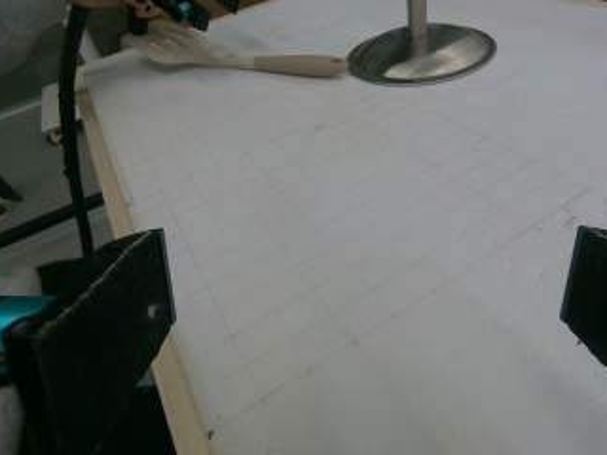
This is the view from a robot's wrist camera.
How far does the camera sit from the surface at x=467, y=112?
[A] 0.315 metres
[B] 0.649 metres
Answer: A
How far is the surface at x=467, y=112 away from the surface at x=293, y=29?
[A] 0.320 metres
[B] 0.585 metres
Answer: A
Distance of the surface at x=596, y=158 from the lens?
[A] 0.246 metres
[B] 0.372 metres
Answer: A
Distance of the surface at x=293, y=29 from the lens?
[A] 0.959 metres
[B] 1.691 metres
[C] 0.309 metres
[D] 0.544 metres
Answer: D
